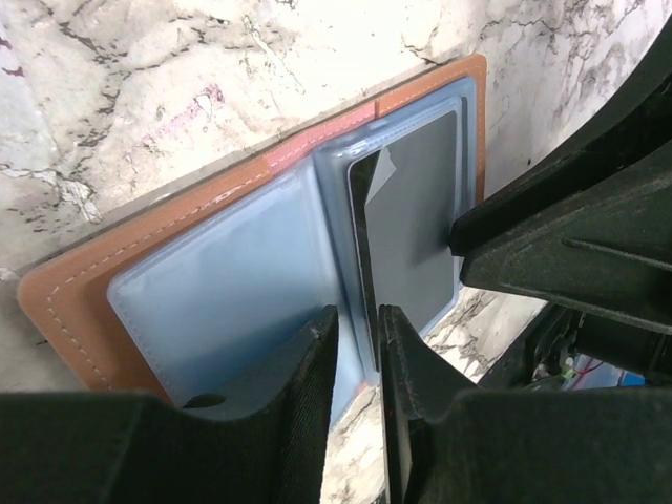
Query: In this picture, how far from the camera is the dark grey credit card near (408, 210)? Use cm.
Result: 16 cm
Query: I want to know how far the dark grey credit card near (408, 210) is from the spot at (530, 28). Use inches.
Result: 5 in
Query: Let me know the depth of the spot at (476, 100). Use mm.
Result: 177 mm
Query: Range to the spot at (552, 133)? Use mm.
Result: 253 mm
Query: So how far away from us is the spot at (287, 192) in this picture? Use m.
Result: 0.12 m
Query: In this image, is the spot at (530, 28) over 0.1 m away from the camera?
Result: yes
